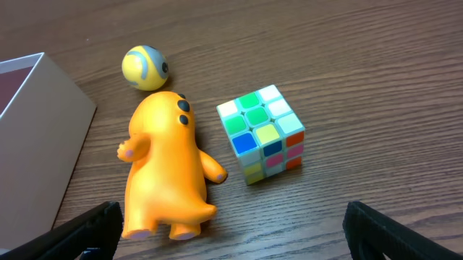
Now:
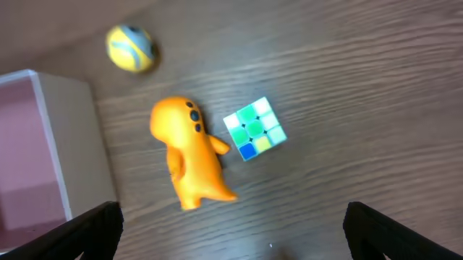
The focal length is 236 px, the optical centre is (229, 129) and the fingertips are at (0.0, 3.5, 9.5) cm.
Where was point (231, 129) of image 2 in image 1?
[225, 116]
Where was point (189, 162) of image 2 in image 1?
[157, 150]
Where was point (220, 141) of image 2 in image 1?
[214, 161]
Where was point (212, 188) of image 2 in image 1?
[177, 191]
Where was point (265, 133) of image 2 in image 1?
[271, 121]
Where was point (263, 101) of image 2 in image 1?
[271, 88]
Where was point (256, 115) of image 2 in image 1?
[261, 103]
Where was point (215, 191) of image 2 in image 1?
[181, 199]
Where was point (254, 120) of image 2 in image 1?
[257, 107]
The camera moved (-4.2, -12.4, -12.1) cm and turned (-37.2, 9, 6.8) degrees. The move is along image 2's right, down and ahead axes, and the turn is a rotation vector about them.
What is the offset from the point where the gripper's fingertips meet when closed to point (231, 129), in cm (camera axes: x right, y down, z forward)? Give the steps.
In image 1: (225, 116)
Lens distortion: small
Without the rotation = (225, 116) rotated by (37.2, -9, -6.8) degrees = (165, -70)
Disparity in y = -70 - 129 = -199 px
Pixels from centre = -70 - 129 = -199 px
Depth = (focal length × move down - pixels from centre × move ahead) / disparity = (236 × (-12.4) - (-199) × (-12.1)) / (-199) = (-2926.4 - 2407.9) / (-199) = -5334.3 / (-199) = 26.8 cm
Right of the camera = (x - centre x) × depth / focal length = (231 - 229) × 26.8 / 236 = 0.2 cm
Down from the camera = (y - centre y) × depth / focal length = (129 - 129) × 26.8 / 236 = 0.0 cm
Offset = (right, down, depth) - fingertips = (0.2, 0.0, 26.8) - (0.0, 3.5, 9.5) = (0.2, -3.5, 17.3) cm
If I closed now, would that point be between the fingertips? no
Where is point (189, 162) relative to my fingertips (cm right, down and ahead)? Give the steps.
In image 1: (157, 150)
Lens distortion: small
Without the rotation = (157, 150) rotated by (37.2, -9, -6.8) degrees = (90, -9)
Disparity in y = -9 - 162 = -171 px
Pixels from centre = -9 - 129 = -138 px
Depth = (focal length × move down - pixels from centre × move ahead) / disparity = (236 × (-12.4) - (-138) × (-12.1)) / (-171) = (-2926.4 - 1669.8) / (-171) = -4596.2 / (-171) = 26.9 cm
Right of the camera = (x - centre x) × depth / focal length = (189 - 229) × 26.9 / 236 = -4.6 cm
Down from the camera = (y - centre y) × depth / focal length = (162 - 129) × 26.9 / 236 = 3.8 cm
Offset = (right, down, depth) - fingertips = (-4.6, 3.8, 26.9) - (0.0, 3.5, 9.5) = (-4.6, 0.3, 17.4) cm
If I closed now, would that point be between the fingertips? no
